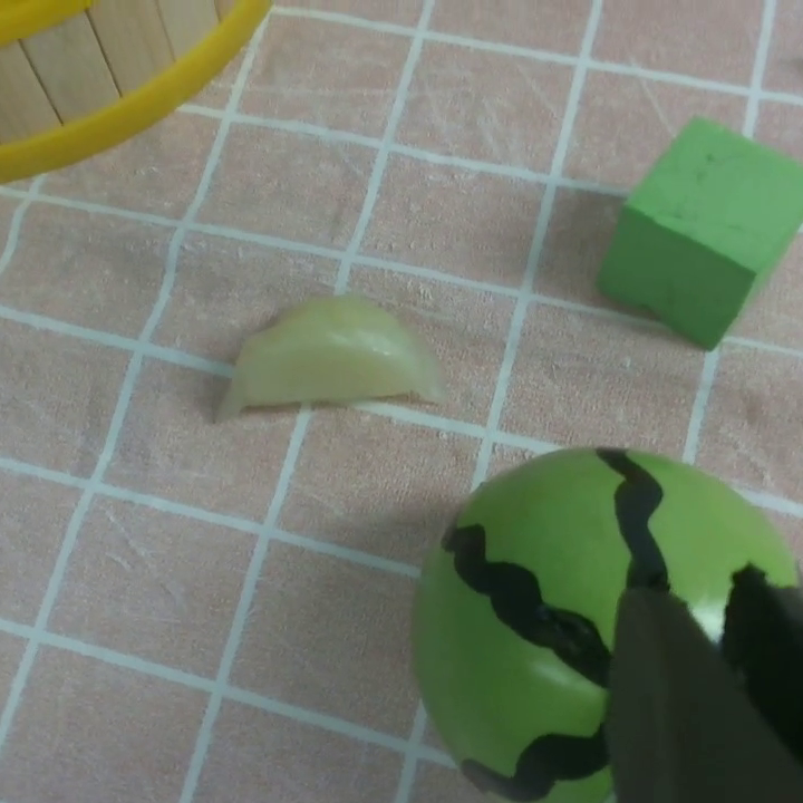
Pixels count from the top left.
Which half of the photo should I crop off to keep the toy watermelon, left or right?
left
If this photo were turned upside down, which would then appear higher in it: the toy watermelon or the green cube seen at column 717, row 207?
the toy watermelon
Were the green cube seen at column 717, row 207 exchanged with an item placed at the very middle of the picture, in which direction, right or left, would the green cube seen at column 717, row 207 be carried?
left
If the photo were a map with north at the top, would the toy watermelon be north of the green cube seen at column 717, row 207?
no
